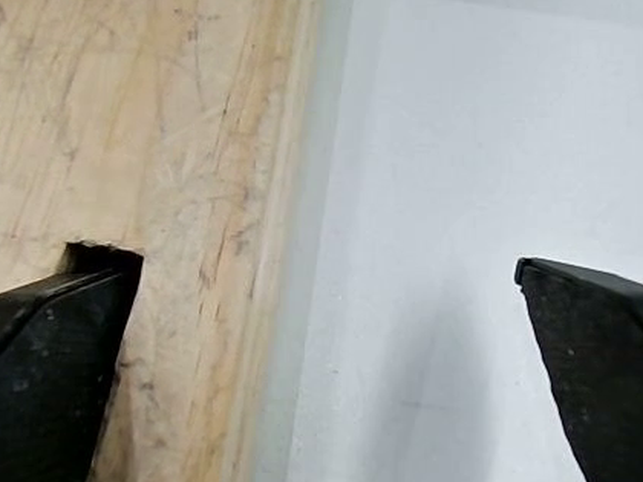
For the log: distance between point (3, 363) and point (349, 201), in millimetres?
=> Straight line: 85 mm.
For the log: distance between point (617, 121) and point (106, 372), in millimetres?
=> Straight line: 146 mm.
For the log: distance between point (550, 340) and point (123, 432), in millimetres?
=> Straight line: 80 mm.
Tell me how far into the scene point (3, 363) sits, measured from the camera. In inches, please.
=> It's 2.4 in away.
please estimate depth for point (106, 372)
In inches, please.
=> Maybe 3.4 in.
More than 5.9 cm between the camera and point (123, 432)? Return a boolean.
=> true
